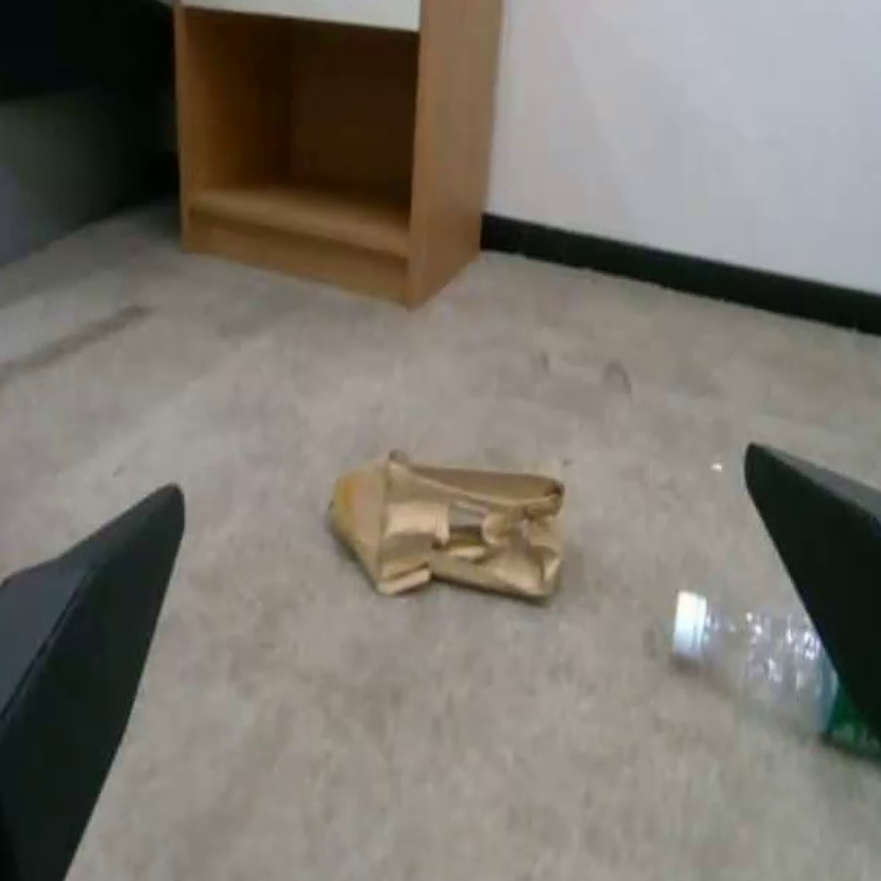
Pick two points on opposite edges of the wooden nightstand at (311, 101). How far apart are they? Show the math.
Real size ≈ 48.6 cm
Endpoints: (178, 101), (493, 101)
Size in the image = 493 − 178 = 315 px
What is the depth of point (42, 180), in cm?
104.5
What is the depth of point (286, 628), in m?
0.481
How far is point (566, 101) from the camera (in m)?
1.158
